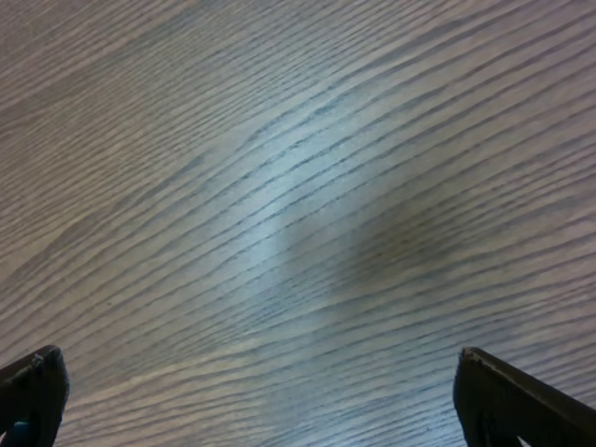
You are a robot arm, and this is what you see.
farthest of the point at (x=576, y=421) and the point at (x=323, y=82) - the point at (x=323, y=82)
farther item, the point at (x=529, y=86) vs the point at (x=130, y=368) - the point at (x=130, y=368)
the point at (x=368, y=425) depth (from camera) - 26.4 cm
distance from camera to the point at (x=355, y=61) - 24.2 cm
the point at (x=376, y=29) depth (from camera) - 23.9 cm
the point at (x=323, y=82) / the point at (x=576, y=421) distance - 21.5 cm
